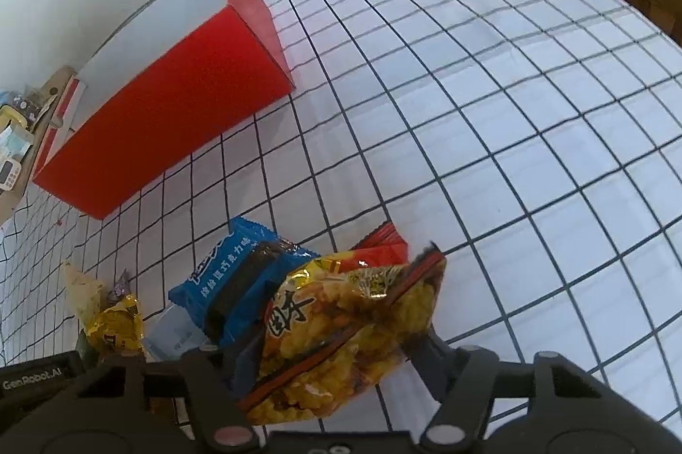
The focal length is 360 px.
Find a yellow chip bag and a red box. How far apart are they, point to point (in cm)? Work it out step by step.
Yellow chip bag: at (336, 332), depth ≈ 12.2 cm
Red box: at (199, 61), depth ≈ 24.1 cm
Gap in the image plane ≈ 20.8 cm
Depth gap = 24.1 − 12.2 = 11.9 cm
Straight-line distance = √(gap in the image plane² + depth gap²) = √(20.8² + 11.9²) = 24.0 cm
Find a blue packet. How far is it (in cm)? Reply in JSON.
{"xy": [228, 290], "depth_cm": 19.9}
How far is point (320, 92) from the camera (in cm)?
29.0
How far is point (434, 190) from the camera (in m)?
0.215
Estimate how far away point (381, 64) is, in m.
0.277
